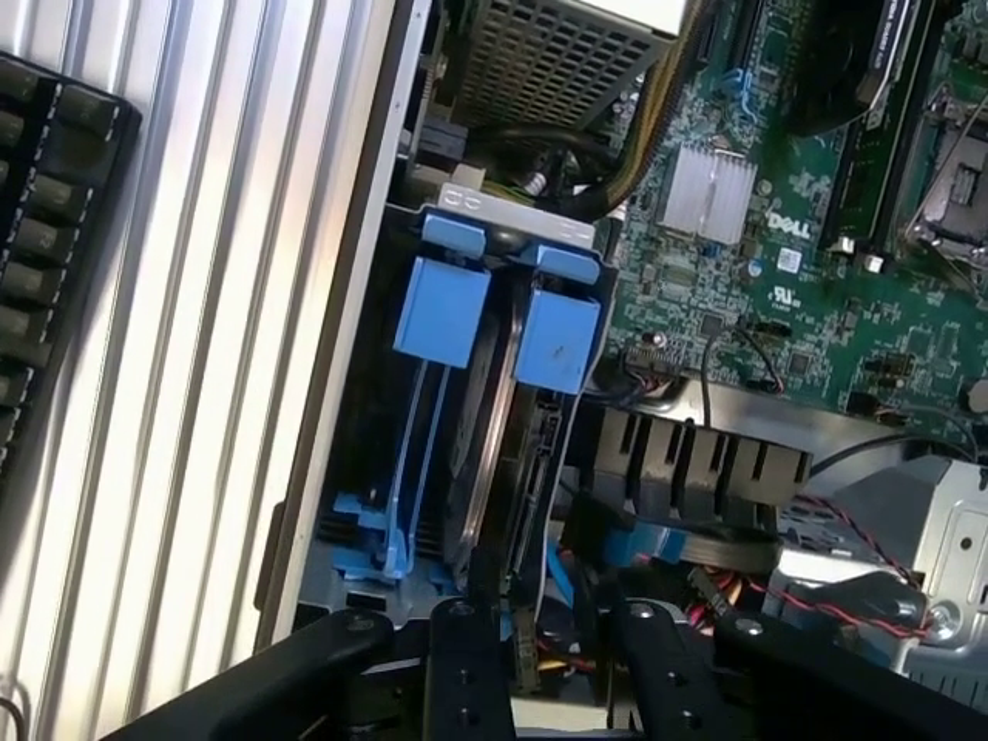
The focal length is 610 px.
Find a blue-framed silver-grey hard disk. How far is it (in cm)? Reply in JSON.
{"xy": [530, 465], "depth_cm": 18.0}
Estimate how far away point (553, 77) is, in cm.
20.0
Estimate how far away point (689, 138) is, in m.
0.32
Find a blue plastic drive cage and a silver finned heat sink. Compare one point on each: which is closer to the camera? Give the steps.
Blue plastic drive cage: at (365, 547), depth ≈ 20.5 cm
Silver finned heat sink: at (712, 193), depth ≈ 31.1 cm
Depths: 20.5 < 31.1
Answer: blue plastic drive cage
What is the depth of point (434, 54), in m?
0.17
